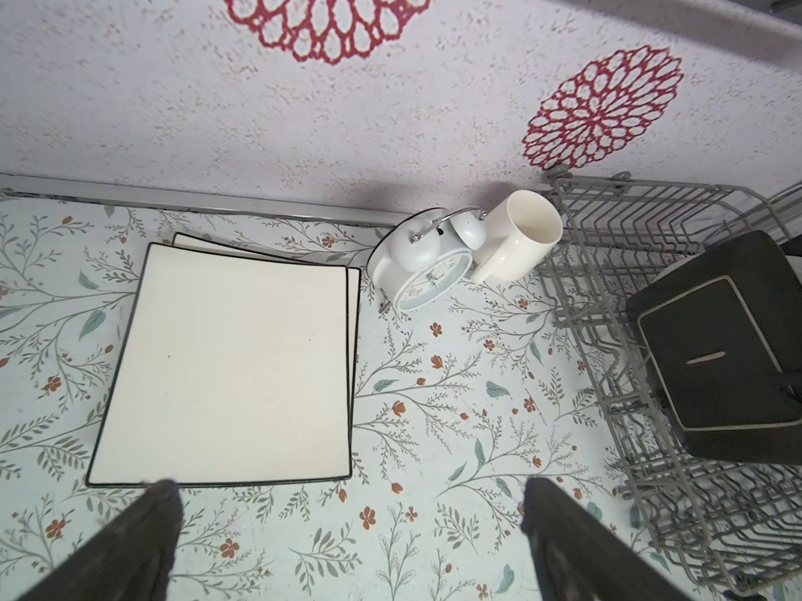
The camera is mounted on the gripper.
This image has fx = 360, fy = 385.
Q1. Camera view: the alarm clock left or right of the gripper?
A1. right

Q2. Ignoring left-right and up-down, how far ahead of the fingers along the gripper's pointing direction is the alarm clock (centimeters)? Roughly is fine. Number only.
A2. 25

